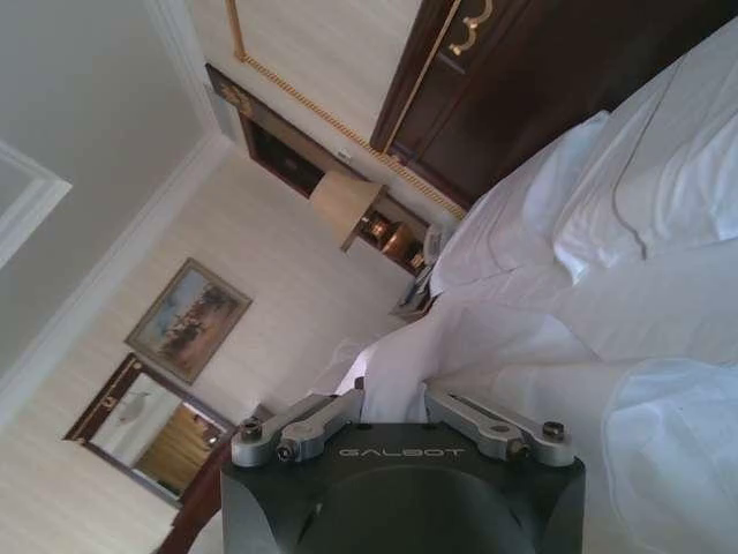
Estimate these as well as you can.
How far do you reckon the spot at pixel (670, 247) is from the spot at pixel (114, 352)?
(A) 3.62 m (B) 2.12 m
(A)
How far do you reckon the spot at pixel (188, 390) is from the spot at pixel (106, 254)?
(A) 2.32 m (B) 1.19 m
(B)
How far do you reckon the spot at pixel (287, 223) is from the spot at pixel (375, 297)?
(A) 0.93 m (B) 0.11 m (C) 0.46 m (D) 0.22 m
(A)
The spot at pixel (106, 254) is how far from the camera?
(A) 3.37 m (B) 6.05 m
(A)
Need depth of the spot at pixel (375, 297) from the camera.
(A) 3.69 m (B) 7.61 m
(A)
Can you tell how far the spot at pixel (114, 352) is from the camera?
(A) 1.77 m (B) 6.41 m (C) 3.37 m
(C)
